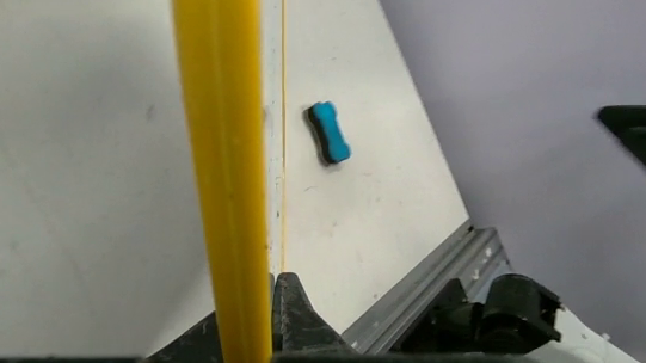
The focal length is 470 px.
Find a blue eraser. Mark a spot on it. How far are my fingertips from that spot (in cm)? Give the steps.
Where the fingertips would meet: pixel (272, 281), depth ≈ 14.9 cm
Blue eraser: pixel (320, 116), depth ≈ 53.9 cm
Forward = object depth − fingertip depth = 53.9 − 14.9 = 39.0 cm
Right of the fingertips ≈ 4.1 cm
Down from the fingertips ≈ -14.6 cm
Distance = √(forward² + right² + down²) = √(39.0² + 4.1² + (-14.6)²) = 41.8 cm
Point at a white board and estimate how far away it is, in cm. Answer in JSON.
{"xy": [365, 217], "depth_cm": 58.2}
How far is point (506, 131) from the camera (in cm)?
75.3
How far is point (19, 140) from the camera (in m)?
0.325
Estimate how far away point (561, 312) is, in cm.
52.6
